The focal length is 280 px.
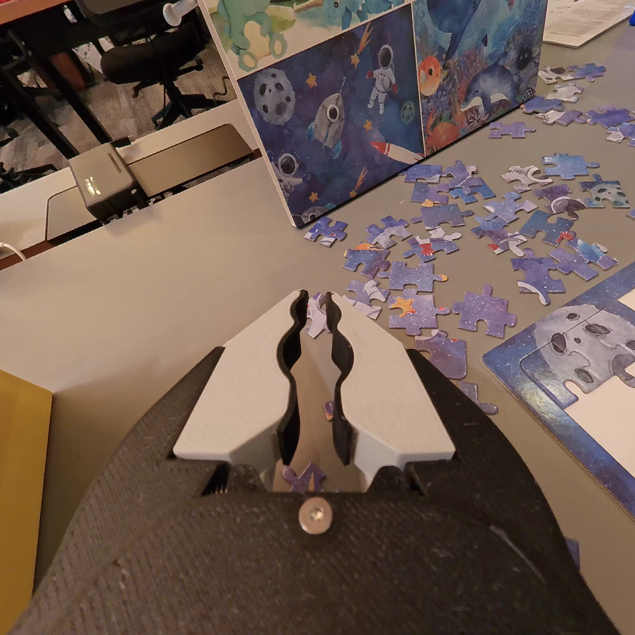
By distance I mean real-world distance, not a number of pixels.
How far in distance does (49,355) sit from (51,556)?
0.146 meters

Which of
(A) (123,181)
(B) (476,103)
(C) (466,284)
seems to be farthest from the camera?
(A) (123,181)

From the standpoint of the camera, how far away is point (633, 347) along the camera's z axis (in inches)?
6.39

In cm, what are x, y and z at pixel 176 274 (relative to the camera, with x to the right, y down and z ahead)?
(-12.8, -3.9, 26.0)

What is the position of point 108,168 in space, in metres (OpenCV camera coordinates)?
(-0.245, -0.175, 0.339)

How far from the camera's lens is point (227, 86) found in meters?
2.307

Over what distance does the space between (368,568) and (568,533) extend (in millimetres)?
149

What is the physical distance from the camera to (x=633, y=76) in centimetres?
29.9

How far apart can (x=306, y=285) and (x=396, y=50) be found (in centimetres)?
19.9

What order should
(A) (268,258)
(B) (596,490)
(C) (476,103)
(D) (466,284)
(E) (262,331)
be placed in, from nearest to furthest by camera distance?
(E) (262,331) < (B) (596,490) < (D) (466,284) < (A) (268,258) < (C) (476,103)

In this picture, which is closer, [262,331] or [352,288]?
[262,331]

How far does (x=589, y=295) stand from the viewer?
18.3 centimetres

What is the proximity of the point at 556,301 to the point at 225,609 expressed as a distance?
233 millimetres

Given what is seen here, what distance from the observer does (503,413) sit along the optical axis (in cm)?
15.7

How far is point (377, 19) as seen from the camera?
21.2cm

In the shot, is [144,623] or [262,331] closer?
[144,623]

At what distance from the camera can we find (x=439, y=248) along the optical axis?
22.4 centimetres

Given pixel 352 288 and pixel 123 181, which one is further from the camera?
pixel 123 181

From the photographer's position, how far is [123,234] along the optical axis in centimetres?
30.4

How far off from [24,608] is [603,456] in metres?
0.302

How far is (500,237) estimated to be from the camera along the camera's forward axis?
0.721ft

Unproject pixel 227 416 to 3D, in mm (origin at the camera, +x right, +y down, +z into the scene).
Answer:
(-23, 25, 72)

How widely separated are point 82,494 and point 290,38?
0.323m
